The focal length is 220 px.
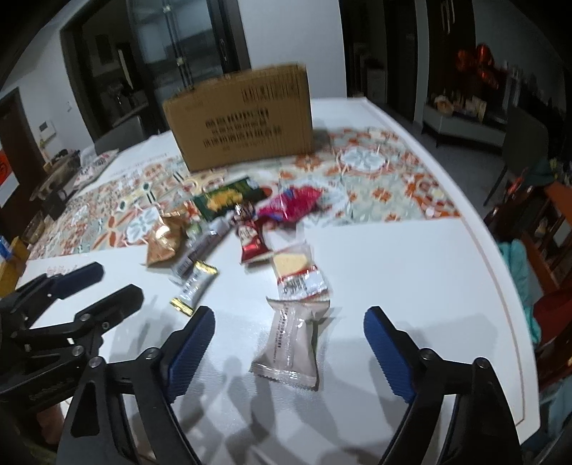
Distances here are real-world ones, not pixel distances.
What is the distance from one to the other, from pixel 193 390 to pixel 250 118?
0.35 meters

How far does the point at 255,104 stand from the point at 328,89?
1.25 meters

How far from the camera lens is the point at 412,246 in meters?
0.21

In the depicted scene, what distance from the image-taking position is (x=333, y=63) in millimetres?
1017

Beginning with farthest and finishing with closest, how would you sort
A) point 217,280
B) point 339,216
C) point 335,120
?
point 335,120
point 339,216
point 217,280

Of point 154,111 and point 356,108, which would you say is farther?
point 154,111

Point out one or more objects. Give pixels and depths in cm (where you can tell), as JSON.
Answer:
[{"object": "yellow cake packet", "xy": [297, 268], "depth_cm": 20.2}, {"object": "red packet", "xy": [250, 240], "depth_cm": 22.1}, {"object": "pale clear packet", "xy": [290, 343]}]

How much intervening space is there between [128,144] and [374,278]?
1.12m

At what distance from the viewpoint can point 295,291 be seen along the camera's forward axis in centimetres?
19.1

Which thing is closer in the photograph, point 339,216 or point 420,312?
point 420,312

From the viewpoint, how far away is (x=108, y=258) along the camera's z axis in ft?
0.88

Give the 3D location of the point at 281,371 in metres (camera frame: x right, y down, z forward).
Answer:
(-0.006, 0.092, 0.144)

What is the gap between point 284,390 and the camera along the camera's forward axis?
0.15m

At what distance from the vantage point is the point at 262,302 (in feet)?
0.65

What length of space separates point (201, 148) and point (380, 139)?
33.6 cm

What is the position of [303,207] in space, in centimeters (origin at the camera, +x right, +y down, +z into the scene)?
(1.6, -4.4, 24.9)

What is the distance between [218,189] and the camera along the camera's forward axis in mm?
280

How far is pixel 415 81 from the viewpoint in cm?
175.9
